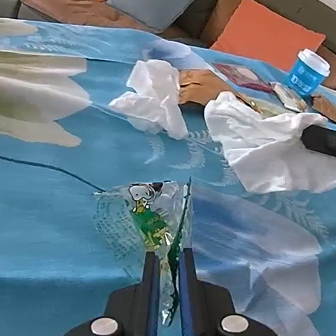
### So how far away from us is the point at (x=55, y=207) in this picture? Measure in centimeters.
17.4 centimeters

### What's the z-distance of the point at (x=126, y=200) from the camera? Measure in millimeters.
154 millimeters

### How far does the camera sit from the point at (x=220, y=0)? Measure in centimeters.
153.0 centimeters

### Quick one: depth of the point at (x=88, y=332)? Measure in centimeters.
7.3 centimeters

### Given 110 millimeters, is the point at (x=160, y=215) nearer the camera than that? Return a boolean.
false

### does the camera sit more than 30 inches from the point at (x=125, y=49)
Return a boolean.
false

